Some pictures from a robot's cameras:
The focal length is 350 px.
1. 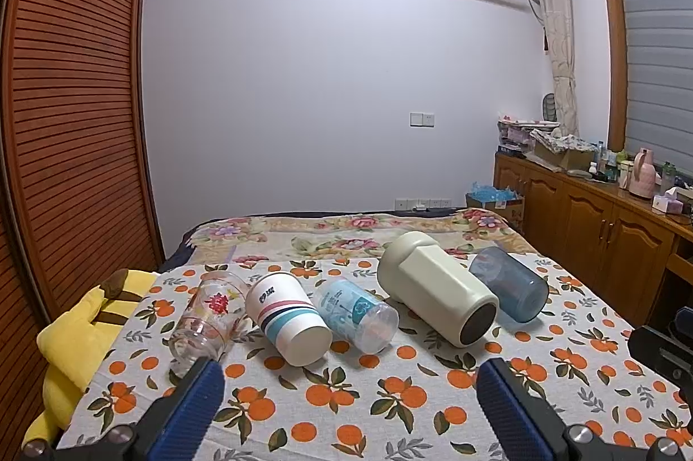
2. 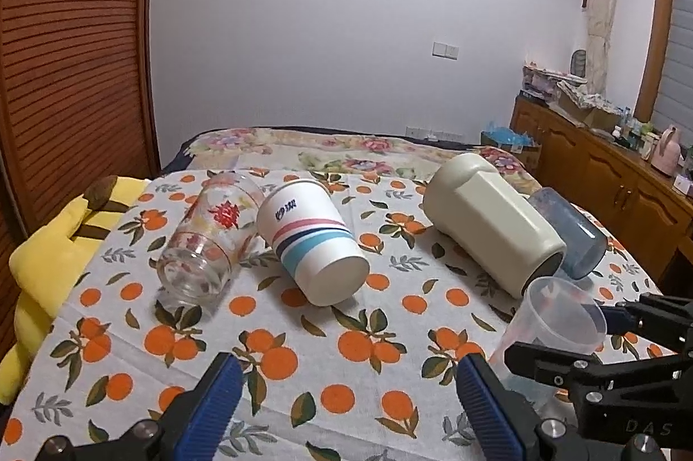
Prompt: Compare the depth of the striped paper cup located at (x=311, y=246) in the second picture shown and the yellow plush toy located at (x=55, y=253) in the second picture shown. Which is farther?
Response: The yellow plush toy.

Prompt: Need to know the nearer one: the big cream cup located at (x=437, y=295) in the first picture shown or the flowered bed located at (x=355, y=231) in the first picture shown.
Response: The big cream cup.

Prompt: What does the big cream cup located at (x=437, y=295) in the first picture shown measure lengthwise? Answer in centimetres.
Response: 15.1 centimetres.

